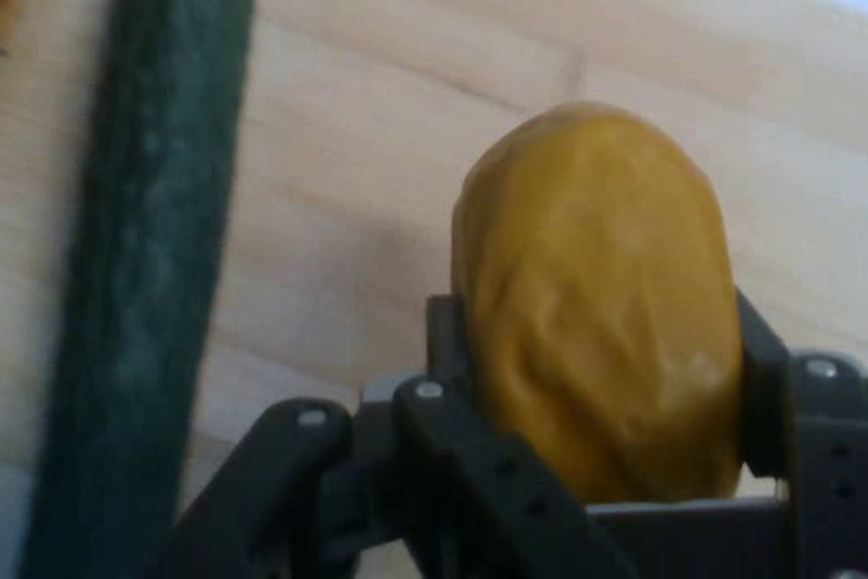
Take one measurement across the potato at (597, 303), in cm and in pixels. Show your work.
True size ≈ 4.1 cm
Edges: (464, 306), (736, 300)
Size in pixels = √((736 − 464)² + (306 − 300)²) = 272 px
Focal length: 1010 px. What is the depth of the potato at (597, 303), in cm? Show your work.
Depth = focal length × true size / size in pixels = 1010 × 4.1 / 272 = 15.2 cm
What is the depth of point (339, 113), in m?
0.32
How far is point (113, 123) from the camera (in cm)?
28.1
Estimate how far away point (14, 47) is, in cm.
31.4
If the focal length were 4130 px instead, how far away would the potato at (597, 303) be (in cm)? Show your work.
Depth = focal length × true size / size in pixels = 4130 × 4.1 / 272 = 62.3 cm
